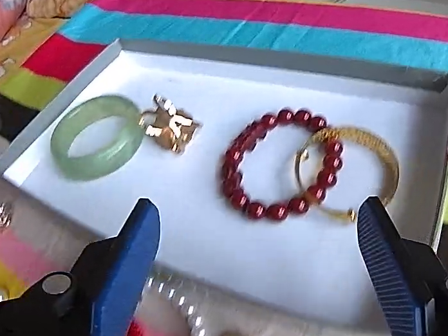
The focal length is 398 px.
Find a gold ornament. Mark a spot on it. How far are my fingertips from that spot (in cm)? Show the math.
Where the fingertips would meet: at (263, 219), depth ≈ 12.9 cm
Gold ornament: at (171, 129), depth ≈ 27.1 cm
Forward = object depth - fingertip depth = 27.1 - 12.9 = 14.2 cm
Right of the fingertips ≈ -6.2 cm
Down from the fingertips ≈ -2.3 cm
Total distance = sqrt(forward^2 + right^2 + down^2) = sqrt(14.2^2 + (-6.2)^2 + (-2.3)^2) = 15.7 cm
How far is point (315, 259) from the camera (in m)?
0.193
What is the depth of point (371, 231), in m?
0.105
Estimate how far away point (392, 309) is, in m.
0.082
